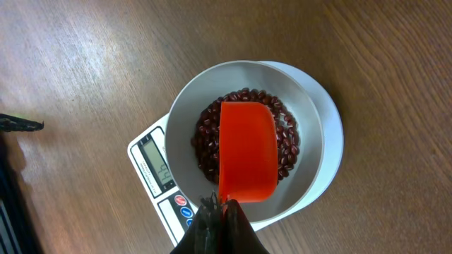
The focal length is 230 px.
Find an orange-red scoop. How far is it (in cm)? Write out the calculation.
Position in the image: (248, 152)
Endpoints: (248, 202), (249, 102)
Span in pixels = sqrt((249 - 248)^2 + (202 - 102)^2) = 100 px
True span ≈ 5.1 cm
Distance from the camera = focal length * true span / span in pixels = 230 * 5.1 / 100 = 11.7 cm
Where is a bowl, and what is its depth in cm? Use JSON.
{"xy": [234, 75], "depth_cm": 18.9}
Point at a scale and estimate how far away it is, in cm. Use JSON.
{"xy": [176, 210], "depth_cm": 25.6}
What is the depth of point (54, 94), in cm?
33.4
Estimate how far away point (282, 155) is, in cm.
19.7
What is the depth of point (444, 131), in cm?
20.5
